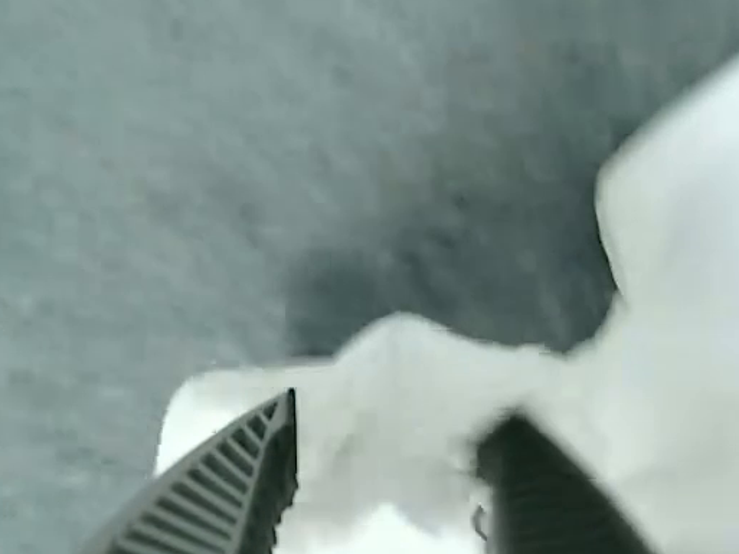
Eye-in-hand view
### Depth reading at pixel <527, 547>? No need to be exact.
~9 centimeters

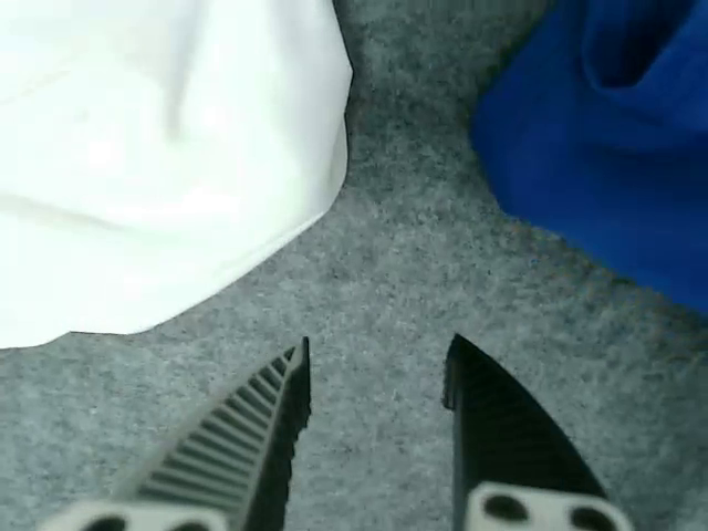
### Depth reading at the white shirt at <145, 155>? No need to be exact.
~15 centimeters

